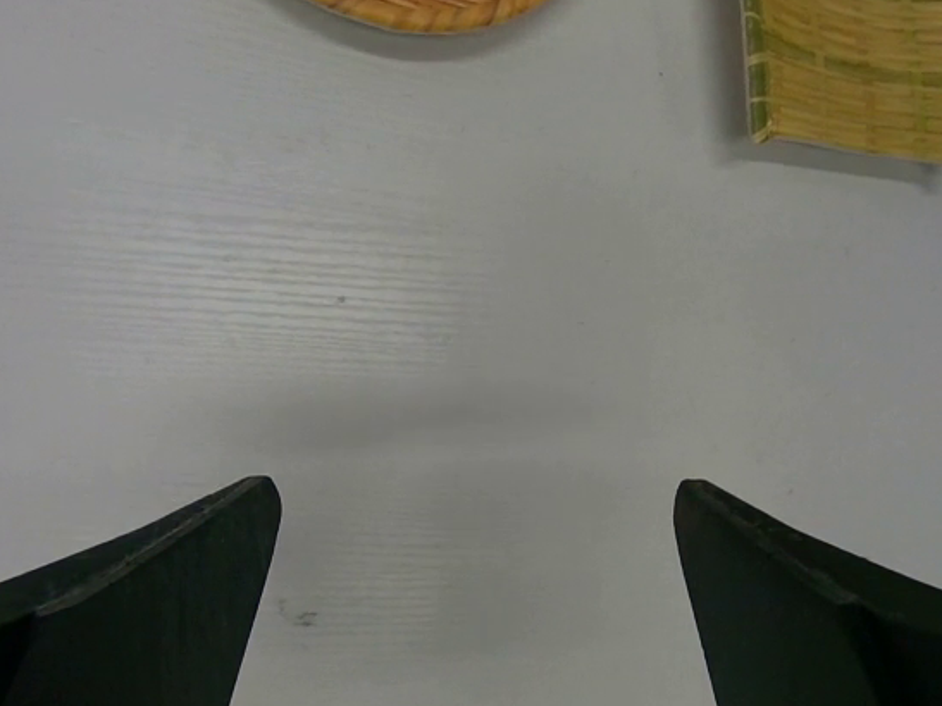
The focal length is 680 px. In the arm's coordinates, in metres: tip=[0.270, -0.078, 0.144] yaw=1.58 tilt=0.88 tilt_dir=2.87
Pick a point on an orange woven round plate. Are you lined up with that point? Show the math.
Orange woven round plate: pixel (402, 18)
Where the gripper would land if lowered vertically: (388, 442)
Offset right in the image ≈ 0.001 m
Offset up in the image ≈ 0.155 m
Image right, in the arm's axes = (cos(yaw), sin(yaw)) = (cos(1.58), sin(1.58)) = (-0.009, 1.000)
Image up, in the arm's axes = (-sin(yaw), cos(yaw)) = (-1.000, -0.009)
Move = offset right * image right + offset up * image up = 0.001 * (-0.009, 1.000) + 0.155 * (-1.000, -0.009) = (-0.155, 0.000) m
Goal = tip + move = (0.270, -0.078) + (-0.155, 0.000) = (0.115, -0.078) m
Length of the move = sqrt((-0.155)^2 + 0.000^2) = 0.155 m
Lined up (within 0.02 m)? 0.155 >= 0.02, so no
